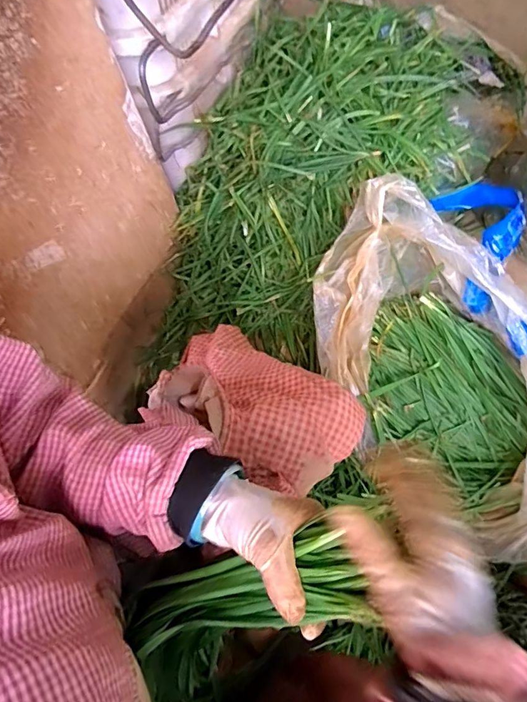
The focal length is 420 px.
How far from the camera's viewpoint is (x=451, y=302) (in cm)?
81.5

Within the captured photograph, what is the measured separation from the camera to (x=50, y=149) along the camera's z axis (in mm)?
547

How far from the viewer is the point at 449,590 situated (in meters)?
0.213

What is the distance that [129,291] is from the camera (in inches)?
30.59

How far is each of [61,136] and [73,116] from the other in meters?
0.031

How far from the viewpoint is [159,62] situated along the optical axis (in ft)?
2.165

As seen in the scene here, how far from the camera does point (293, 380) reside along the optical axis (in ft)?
1.704

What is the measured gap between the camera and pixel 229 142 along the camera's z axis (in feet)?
2.598

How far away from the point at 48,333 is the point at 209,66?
47.9 cm

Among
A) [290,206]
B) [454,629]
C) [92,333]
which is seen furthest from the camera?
[290,206]

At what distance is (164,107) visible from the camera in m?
0.678

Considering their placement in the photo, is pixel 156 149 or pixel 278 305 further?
pixel 278 305

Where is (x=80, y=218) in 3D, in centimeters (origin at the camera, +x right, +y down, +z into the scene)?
(-23.5, -17.9, 62.6)

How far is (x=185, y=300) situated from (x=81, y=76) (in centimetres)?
40.8

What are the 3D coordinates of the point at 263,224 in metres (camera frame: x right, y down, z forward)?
(0.012, -0.251, 0.849)

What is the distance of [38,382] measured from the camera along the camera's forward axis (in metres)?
0.353

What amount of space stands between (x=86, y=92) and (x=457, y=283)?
627 millimetres

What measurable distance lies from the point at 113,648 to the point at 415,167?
776mm

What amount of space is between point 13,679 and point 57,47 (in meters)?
0.578

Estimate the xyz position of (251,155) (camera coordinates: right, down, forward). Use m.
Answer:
(-0.009, -0.348, 0.770)

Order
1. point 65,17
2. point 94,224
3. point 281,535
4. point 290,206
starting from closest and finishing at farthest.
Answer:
point 281,535 → point 65,17 → point 94,224 → point 290,206

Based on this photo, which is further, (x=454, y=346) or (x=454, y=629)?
(x=454, y=346)

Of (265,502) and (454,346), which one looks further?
(454,346)
